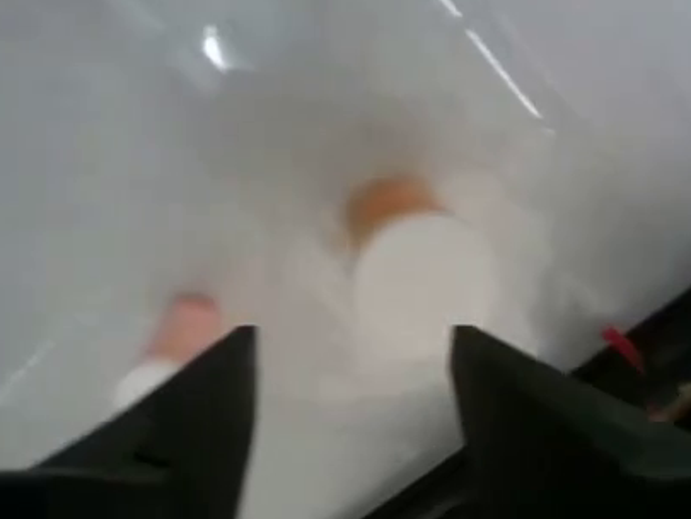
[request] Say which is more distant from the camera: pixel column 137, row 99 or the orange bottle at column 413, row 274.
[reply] Pixel column 137, row 99.
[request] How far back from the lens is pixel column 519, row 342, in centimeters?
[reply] ~23.1 cm.
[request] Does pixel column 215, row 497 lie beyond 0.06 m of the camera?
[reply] Yes.
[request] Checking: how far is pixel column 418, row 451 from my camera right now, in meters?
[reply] ~0.249 m.
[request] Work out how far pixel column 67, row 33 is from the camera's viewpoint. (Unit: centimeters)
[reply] ~19.1 cm.
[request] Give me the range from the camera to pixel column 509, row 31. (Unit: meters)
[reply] ~0.191 m.
